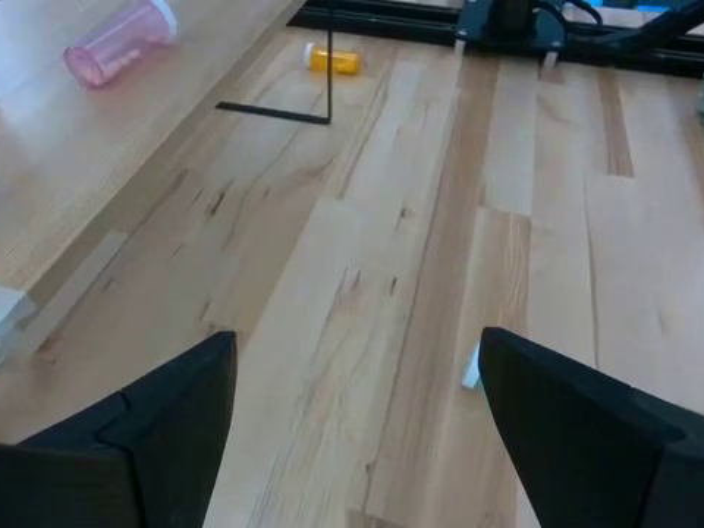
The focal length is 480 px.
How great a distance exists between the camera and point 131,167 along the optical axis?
19.5 centimetres

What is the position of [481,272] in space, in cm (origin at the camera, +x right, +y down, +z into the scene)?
(9.6, 0.6, 36.3)

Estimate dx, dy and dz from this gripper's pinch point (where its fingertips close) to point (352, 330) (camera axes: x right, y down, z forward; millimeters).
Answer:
(-1, 25, 212)

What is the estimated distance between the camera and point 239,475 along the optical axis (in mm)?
254

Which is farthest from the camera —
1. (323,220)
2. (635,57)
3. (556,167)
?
(635,57)

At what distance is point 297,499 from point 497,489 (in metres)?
0.11

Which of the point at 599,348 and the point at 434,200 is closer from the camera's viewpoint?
the point at 599,348

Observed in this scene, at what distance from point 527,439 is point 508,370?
13 millimetres

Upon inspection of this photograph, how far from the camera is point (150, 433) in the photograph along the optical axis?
61 mm

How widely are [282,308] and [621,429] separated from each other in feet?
0.91

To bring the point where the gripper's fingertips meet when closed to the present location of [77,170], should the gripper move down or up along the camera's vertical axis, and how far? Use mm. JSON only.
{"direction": "up", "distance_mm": 60}

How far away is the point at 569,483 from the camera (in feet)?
0.25

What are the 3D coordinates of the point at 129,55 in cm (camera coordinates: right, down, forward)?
(-12.4, -11.6, 25.5)

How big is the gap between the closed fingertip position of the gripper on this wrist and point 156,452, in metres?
0.06

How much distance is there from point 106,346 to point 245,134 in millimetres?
255

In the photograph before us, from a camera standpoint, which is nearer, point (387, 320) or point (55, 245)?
point (55, 245)

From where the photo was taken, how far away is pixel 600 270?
0.37 m

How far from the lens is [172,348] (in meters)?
0.30

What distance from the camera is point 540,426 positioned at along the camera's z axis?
0.09m

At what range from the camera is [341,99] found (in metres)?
0.52

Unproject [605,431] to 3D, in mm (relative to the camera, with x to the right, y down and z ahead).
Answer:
(35, 24, 69)

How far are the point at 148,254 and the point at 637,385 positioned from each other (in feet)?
1.14

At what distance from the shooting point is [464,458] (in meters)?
0.27

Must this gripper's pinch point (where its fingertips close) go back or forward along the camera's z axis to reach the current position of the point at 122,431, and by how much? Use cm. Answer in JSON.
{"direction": "back", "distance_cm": 5.1}

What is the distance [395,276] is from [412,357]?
68 millimetres

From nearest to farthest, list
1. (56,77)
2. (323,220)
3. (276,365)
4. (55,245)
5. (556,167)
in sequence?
(55,245), (56,77), (276,365), (323,220), (556,167)

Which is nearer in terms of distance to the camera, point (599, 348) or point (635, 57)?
point (599, 348)
